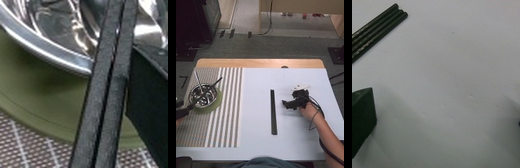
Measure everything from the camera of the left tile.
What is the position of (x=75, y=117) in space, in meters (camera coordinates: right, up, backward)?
(-0.005, -0.015, -0.159)

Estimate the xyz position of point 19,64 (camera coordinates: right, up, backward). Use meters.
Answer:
(-0.032, 0.010, -0.164)

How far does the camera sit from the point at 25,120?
6.06 inches

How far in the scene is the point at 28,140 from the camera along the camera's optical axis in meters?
0.16

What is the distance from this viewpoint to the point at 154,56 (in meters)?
0.09

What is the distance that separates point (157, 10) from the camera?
0.19m

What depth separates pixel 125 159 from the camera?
0.16 meters

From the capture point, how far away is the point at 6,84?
0.522 feet

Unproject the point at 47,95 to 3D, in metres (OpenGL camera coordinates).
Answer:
(-0.018, -0.005, -0.160)

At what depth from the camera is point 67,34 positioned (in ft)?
0.58

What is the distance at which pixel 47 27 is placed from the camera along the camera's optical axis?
0.18 metres

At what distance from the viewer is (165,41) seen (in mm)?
183
